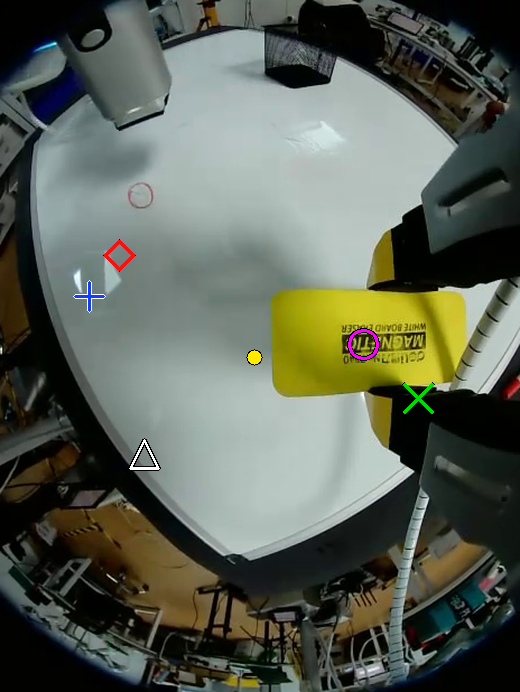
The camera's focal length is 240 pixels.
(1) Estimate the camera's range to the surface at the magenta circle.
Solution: The depth is 8.9 cm.
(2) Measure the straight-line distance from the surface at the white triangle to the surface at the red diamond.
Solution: I get 18.6 cm.
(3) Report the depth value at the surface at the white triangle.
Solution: About 18.8 cm.
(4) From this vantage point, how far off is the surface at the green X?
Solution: Close to 6.2 cm.
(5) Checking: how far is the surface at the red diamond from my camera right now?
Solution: Approximately 17.9 cm.
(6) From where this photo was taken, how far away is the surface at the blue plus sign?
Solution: 18.1 cm, roughly.
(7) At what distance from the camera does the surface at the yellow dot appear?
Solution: Looks like 18.0 cm.
